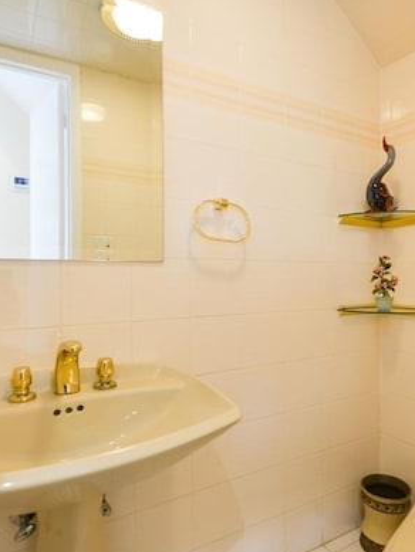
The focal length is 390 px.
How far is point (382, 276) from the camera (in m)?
1.651
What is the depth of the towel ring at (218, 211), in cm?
128.2
